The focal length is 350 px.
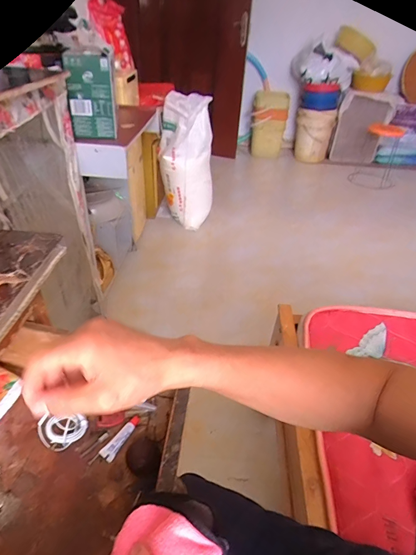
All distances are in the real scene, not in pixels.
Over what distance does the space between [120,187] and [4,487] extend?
1349 millimetres

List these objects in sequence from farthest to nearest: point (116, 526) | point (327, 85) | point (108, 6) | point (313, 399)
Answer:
point (327, 85) → point (108, 6) → point (116, 526) → point (313, 399)

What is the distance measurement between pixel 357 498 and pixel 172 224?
63.05 inches

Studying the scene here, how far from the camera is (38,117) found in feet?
2.524

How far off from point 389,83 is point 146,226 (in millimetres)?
1617

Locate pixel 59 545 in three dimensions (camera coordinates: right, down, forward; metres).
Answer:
(-0.155, 0.278, 0.360)

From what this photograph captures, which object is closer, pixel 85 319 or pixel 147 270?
pixel 85 319

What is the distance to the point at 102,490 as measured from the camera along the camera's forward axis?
1.335ft

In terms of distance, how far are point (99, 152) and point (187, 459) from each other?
3.069 ft

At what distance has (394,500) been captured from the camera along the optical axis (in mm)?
606

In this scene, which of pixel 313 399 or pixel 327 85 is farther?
pixel 327 85

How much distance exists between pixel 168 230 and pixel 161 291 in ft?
1.156

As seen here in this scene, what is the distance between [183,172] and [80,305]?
0.945 m

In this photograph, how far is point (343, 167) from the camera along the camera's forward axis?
236.0 centimetres

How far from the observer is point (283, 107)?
2313 millimetres

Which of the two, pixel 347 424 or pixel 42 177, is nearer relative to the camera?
pixel 347 424

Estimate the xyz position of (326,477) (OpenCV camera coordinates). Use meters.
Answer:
(0.217, 0.368, 0.637)

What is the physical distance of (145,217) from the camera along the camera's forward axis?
190.4 centimetres

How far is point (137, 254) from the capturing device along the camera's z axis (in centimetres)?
180.9

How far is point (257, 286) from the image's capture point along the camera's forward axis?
1.850m

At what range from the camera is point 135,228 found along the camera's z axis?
178.9 cm

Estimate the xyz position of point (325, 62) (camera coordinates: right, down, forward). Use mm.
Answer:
(685, -1257, 2028)

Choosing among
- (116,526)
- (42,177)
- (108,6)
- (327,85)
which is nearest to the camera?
(116,526)
